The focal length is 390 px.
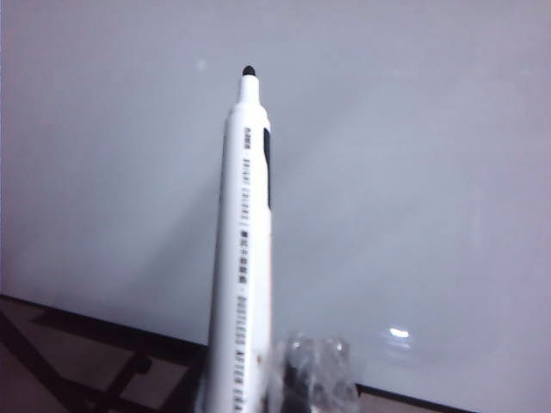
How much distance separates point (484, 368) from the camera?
1.269 feet

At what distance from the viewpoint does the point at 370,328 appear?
41.6 centimetres

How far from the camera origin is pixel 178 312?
570 millimetres

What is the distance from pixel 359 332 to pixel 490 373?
0.428ft

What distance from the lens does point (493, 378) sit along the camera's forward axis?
0.389 meters

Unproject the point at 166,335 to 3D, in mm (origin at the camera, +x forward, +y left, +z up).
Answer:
(627, 182, -209)

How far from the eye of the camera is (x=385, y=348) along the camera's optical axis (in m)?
0.426

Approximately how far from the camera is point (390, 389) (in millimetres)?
466

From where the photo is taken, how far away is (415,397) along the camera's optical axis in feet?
1.508

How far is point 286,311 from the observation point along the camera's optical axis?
1.492ft

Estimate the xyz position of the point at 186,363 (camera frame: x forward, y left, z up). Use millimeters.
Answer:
(585, 140, -236)

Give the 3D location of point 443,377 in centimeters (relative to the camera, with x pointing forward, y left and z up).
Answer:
(41.8, -17.4, -18.3)

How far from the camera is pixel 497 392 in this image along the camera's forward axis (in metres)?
0.401
